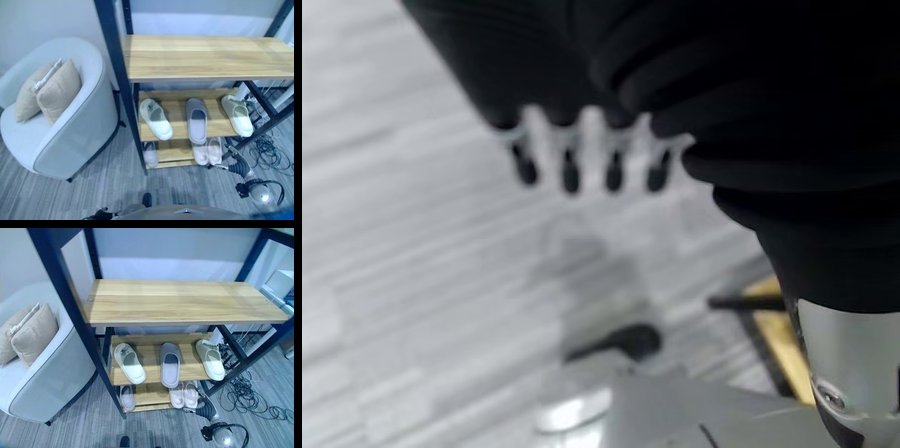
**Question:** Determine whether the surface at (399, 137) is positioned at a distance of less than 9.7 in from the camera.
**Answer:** no

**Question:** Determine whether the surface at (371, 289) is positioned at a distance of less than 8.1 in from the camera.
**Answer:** no

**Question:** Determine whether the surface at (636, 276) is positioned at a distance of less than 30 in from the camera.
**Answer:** yes

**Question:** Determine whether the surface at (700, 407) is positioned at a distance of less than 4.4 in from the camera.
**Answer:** no

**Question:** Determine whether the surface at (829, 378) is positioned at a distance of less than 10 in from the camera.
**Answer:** yes

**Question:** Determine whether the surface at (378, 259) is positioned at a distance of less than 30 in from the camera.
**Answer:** yes

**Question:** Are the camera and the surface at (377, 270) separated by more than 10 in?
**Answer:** yes

